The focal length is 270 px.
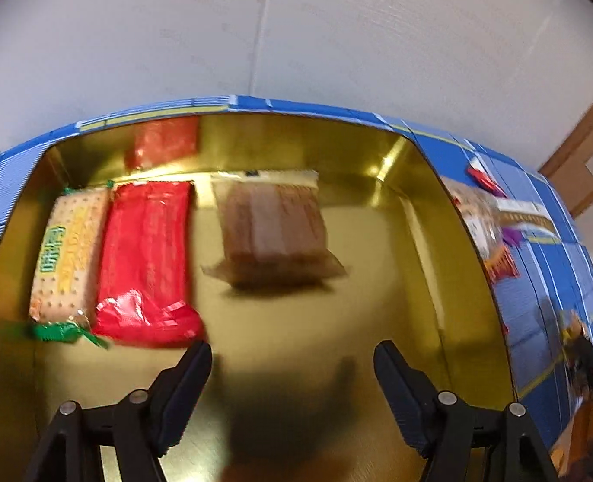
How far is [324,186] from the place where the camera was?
0.20 meters

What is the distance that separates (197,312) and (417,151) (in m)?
0.19

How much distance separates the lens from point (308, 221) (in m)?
0.15

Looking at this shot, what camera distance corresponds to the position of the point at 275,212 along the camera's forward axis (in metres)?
0.15

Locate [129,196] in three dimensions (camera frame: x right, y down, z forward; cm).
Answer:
(-11.1, -3.3, 15.1)

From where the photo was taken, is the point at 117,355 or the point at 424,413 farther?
the point at 117,355

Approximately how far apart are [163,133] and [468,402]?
0.27 metres

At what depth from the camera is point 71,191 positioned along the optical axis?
0.14 m

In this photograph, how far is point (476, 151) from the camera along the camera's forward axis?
0.33 m

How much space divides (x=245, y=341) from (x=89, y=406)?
106mm

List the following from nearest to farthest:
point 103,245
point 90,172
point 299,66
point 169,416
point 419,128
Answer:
point 169,416
point 103,245
point 90,172
point 299,66
point 419,128

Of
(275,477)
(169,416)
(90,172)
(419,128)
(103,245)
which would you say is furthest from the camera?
(419,128)

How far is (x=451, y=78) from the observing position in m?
0.28

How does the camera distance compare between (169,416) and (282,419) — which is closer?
(169,416)

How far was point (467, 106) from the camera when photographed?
325mm

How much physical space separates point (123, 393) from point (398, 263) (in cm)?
19.5

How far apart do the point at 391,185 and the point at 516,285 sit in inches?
6.76

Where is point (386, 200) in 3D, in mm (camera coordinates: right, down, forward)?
(73, -34, 207)

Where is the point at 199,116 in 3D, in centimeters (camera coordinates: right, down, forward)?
(-6.2, -8.3, 15.3)

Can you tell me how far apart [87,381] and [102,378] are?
1.2 centimetres

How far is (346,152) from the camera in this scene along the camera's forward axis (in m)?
0.20

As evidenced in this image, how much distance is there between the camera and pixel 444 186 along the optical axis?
0.16m
